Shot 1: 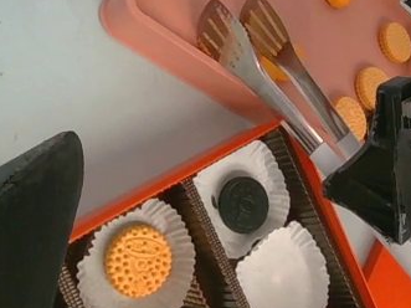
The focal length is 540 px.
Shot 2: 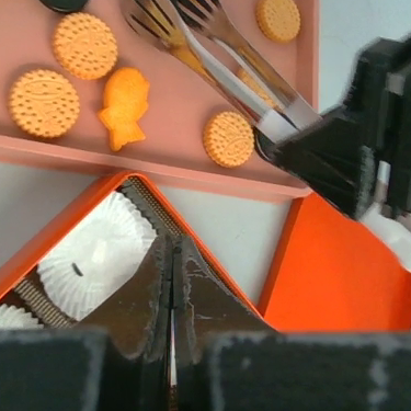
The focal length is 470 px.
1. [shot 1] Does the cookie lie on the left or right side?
left
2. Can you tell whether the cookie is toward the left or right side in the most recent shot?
left
